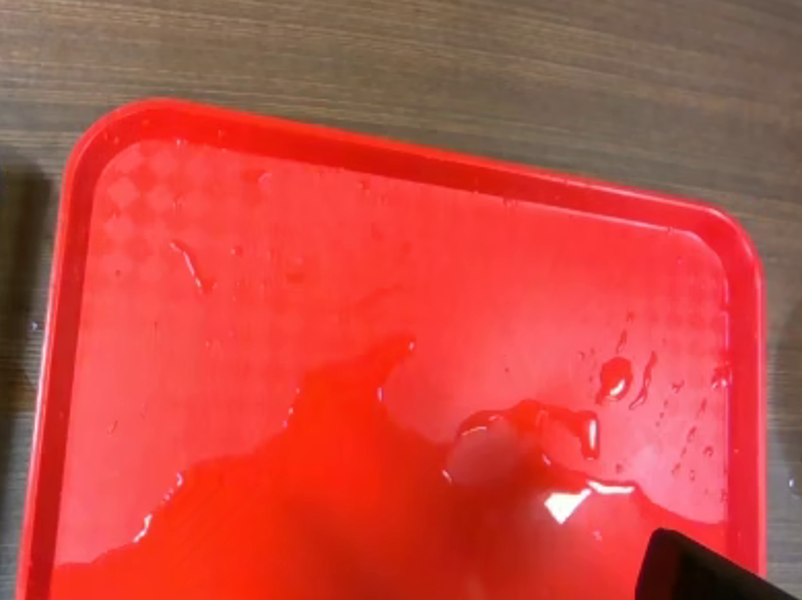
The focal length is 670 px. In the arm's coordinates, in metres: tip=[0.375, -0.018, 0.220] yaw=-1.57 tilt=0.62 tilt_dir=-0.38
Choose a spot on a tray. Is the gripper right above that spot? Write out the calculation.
Tray: pixel (403, 351)
Where the gripper would land: (178, 457)
Error right in the picture: about 0.114 m
Error up in the picture: about 0.053 m
Picture right, in the arm's axes = (cos(yaw), sin(yaw)) = (cos(-1.57), sin(-1.57)) = (0.001, -1.000)
Picture up, in the arm's axes = (-sin(yaw), cos(yaw)) = (1.000, 0.001)
Move = error right * picture right + error up * picture up = 0.114 * (0.001, -1.000) + 0.053 * (1.000, 0.001) = (0.053, -0.114) m
New position = tip + move = (0.375, -0.018) + (0.053, -0.114) = (0.428, -0.132) m
Length of the move = sqrt(0.053^2 + (-0.114)^2) = 0.126 m
Lined up (within 0.02 m)? 0.126 >= 0.02, so no
